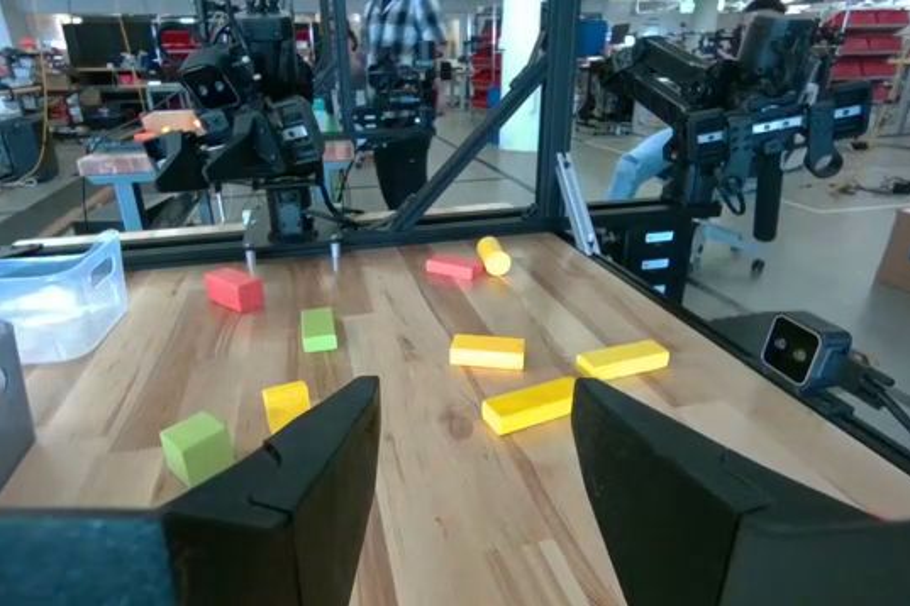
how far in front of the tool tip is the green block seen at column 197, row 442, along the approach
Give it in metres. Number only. 0.188
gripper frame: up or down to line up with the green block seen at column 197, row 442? down
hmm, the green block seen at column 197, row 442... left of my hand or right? left
